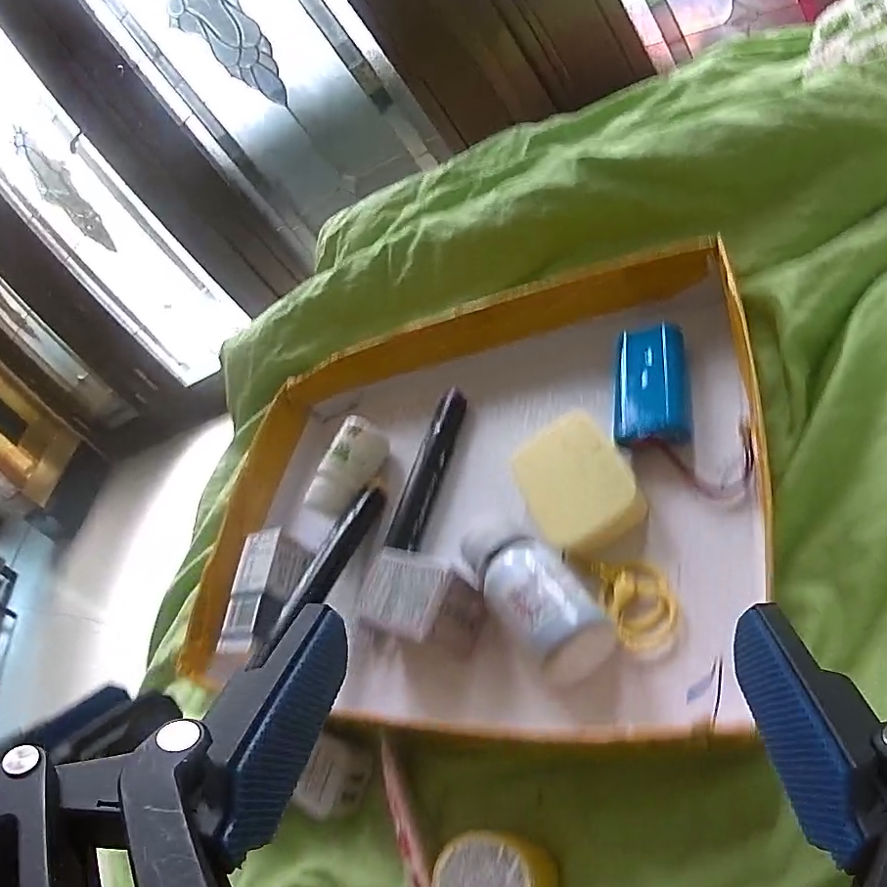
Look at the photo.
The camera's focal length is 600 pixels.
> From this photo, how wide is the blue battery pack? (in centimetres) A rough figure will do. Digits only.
4
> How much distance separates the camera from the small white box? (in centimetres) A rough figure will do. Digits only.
24
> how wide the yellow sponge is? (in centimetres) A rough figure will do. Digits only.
5
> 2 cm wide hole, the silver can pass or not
No
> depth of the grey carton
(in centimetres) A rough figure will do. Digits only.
24
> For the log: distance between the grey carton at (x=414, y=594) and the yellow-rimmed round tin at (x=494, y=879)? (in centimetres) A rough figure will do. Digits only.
12
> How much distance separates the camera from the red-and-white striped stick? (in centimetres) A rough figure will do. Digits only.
19
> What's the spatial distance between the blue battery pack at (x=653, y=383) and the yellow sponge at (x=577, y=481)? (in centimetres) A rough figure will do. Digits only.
6
